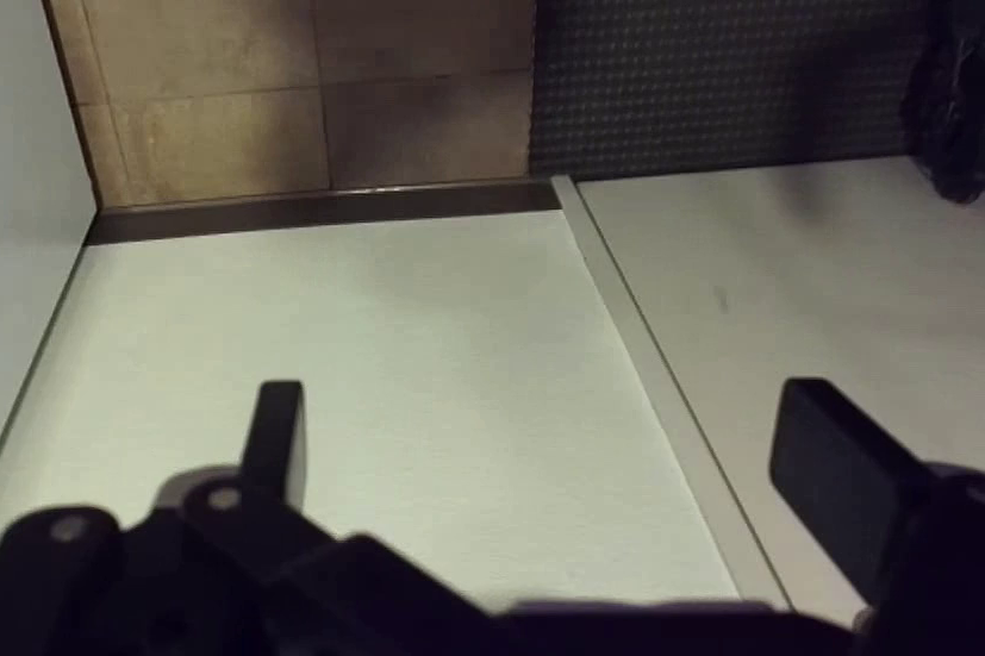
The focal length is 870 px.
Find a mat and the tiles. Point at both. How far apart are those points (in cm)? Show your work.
Mat: pixel (722, 51), depth ≈ 142.9 cm
Tiles: pixel (184, 1), depth ≈ 131.9 cm
Gap in the image plane ≈ 85.5 cm
Depth gap = 142.9 - 131.9 = 11.0 cm
Distance = √(gap in the image plane² + depth gap²) = √(85.5² + 11.0²) = 86.2 cm
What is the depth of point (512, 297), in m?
1.278
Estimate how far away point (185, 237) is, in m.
1.435
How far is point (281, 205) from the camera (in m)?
1.499
